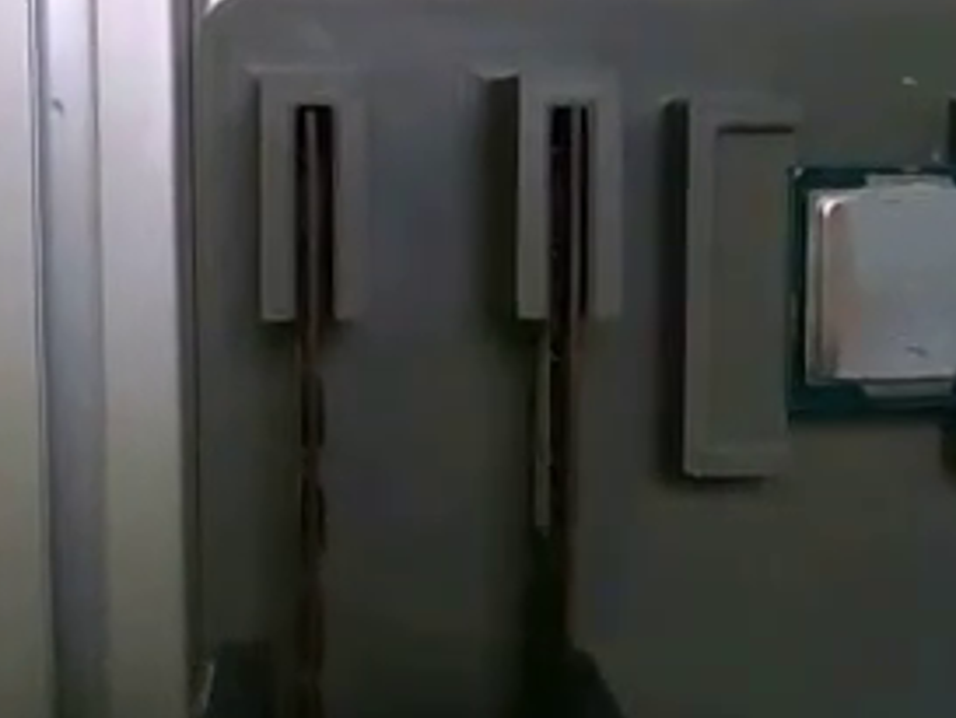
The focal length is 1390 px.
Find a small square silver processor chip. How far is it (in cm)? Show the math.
Pixel: (912, 253)
Opposite edges: (906, 173), (906, 397)
Size in pixels = 397 − 173 = 224 px
Actual size ≈ 3.4 cm
Depth = focal length × actual size / size in pixels = 1390 × 3.4 / 224 = 21.1 cm
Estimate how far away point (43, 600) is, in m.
0.220
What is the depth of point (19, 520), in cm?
22.0
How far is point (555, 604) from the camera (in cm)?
21.4
